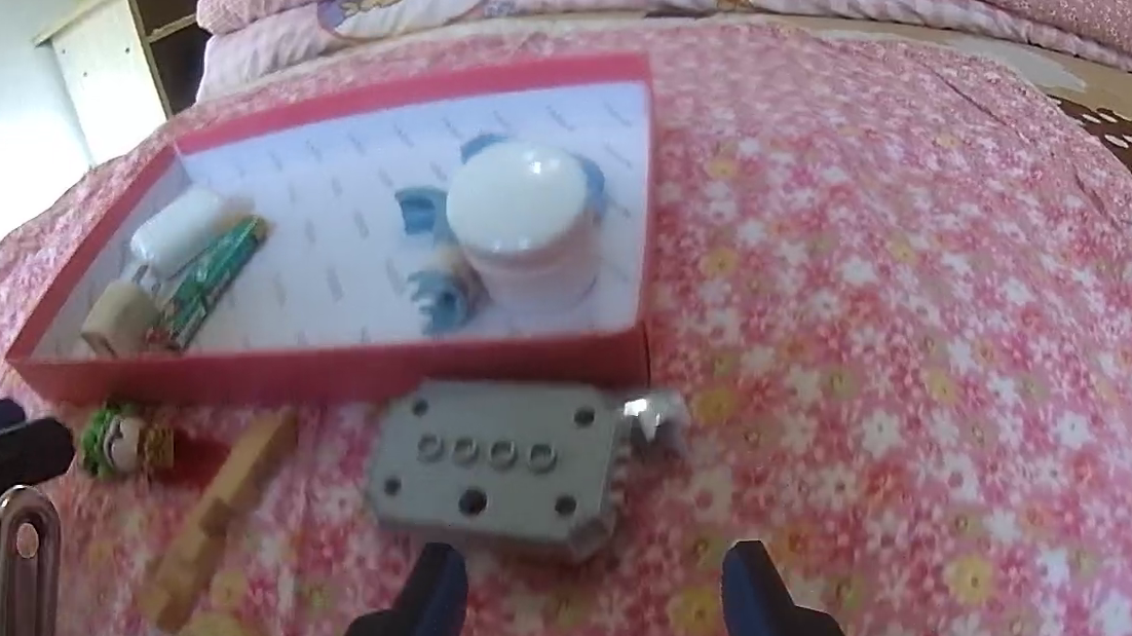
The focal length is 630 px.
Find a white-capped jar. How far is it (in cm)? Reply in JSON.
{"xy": [520, 202], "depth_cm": 16.6}
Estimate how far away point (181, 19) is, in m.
1.051
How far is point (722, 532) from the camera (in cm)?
15.3
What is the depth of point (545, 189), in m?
0.167
